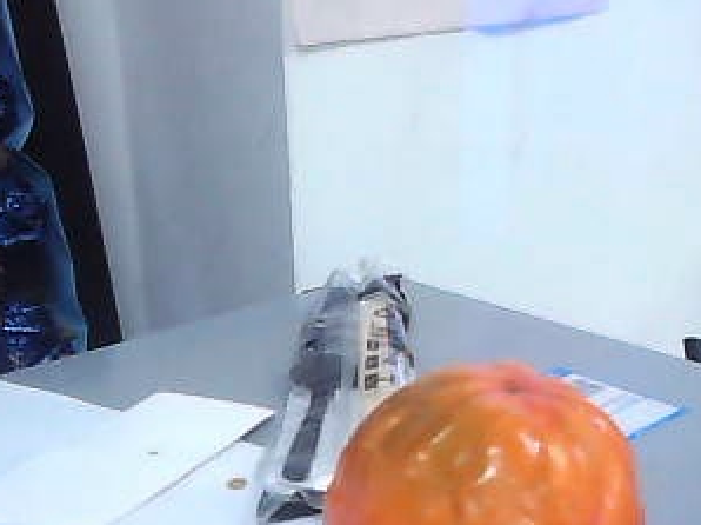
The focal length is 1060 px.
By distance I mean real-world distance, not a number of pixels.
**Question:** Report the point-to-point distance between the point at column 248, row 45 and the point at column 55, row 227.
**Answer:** About 157 millimeters.

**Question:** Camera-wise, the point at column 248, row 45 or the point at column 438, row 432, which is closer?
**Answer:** The point at column 438, row 432.

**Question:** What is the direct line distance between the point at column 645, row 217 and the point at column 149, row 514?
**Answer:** About 644 millimeters.

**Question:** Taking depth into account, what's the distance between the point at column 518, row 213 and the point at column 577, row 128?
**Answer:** About 82 millimeters.

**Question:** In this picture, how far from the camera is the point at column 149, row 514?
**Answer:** About 338 millimeters.

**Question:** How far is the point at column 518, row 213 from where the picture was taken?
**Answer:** About 786 millimeters.

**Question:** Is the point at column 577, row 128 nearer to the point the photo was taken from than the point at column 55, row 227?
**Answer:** Nope.

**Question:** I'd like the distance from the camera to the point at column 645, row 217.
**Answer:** About 889 millimeters.

